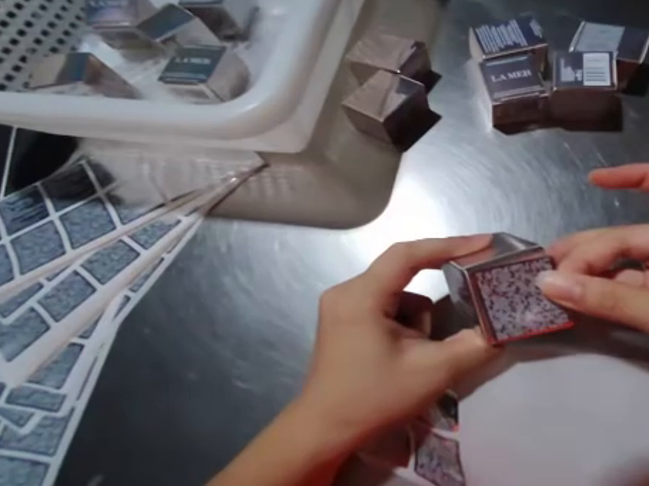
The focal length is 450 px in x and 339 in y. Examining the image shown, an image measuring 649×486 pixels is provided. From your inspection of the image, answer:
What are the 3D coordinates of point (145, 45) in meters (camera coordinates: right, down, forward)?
(-0.157, -0.238, 0.435)

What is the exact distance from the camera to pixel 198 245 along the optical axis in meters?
0.373

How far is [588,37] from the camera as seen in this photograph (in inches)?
10.37

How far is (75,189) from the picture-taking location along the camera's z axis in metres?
0.426

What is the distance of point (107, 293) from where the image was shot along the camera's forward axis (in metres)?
0.384

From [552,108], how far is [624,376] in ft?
0.752

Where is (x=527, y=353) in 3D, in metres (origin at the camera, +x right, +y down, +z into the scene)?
(0.104, 0.076, 0.224)

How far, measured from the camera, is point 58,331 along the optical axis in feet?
1.256

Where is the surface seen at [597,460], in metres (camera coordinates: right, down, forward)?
(0.122, 0.131, 0.195)

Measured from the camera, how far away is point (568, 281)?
0.558ft

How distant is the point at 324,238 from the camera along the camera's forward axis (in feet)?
1.130

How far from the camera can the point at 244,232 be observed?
1.190 feet

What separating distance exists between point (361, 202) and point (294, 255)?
2.74 inches

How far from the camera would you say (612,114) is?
282 millimetres
